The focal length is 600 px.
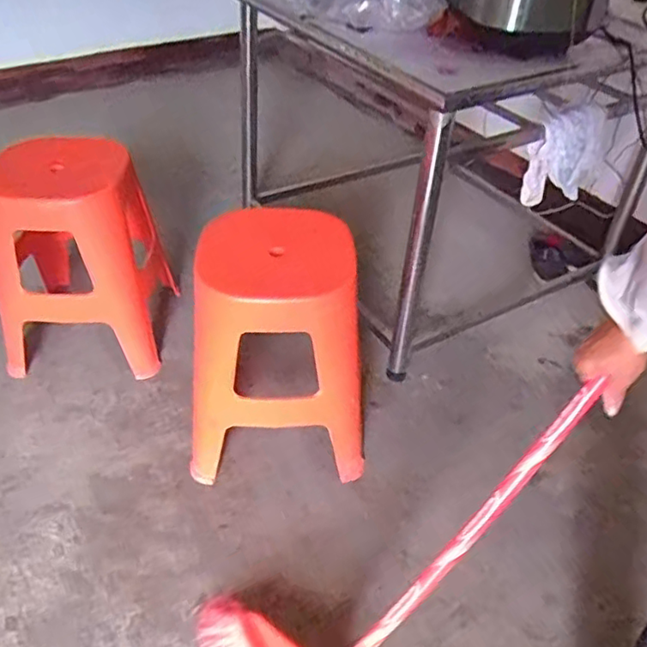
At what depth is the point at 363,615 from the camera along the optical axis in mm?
1031

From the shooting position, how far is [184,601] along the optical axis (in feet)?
3.46

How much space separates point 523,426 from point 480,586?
1.171 feet

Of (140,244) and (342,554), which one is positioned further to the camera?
(140,244)

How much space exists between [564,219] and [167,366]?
1.21 m

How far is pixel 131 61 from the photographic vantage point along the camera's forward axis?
252.8 cm

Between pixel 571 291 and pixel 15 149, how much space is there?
1380 millimetres

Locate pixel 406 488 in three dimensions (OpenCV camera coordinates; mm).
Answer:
(170, 338, 1227)

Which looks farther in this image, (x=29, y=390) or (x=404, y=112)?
(x=404, y=112)

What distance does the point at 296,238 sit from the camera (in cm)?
107.7

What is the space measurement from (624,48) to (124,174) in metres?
1.05

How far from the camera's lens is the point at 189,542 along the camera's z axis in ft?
3.70

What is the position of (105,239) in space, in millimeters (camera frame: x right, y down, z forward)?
(-461, -177, 1269)

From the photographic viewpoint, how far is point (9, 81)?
234.6cm

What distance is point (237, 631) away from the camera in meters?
0.97

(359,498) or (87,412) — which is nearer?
(359,498)

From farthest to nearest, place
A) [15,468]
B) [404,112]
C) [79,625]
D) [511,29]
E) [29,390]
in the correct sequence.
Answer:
[404,112] → [29,390] → [15,468] → [511,29] → [79,625]

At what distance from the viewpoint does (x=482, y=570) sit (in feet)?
3.65

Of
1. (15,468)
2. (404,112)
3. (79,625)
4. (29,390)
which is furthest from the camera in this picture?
(404,112)

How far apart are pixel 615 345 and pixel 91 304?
1053 mm

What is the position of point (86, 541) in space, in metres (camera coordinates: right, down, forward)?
(-0.444, 0.409, 1.121)

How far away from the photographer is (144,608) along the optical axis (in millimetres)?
1039

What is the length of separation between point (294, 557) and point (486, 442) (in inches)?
18.59
